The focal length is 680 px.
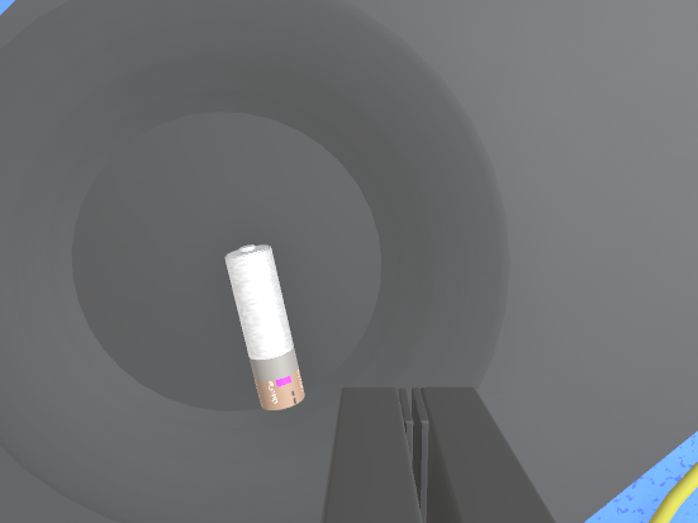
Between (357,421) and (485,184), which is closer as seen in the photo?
(357,421)

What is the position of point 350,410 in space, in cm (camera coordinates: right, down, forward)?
(0.0, 2.4, 10.7)

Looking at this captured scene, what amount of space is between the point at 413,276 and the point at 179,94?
0.293 feet

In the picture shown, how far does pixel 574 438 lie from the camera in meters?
0.237

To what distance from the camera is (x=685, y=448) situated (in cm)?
24.1

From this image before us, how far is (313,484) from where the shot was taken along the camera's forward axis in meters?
0.218

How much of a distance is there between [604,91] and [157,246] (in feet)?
0.487

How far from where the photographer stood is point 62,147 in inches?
7.81

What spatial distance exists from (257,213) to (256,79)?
0.040m

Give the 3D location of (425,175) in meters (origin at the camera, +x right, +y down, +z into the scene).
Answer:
(0.023, -0.026, 0.202)

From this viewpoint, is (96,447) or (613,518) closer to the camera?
(96,447)

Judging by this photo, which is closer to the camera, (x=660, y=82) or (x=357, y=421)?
(x=357, y=421)

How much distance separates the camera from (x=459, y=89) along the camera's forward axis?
210 millimetres

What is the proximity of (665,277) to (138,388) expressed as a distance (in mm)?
179

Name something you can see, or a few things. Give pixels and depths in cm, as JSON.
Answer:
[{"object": "battery", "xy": [265, 326], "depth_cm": 20.3}]

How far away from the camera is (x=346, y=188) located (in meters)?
0.211

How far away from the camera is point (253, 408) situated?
0.224 m

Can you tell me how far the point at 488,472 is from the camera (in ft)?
0.284
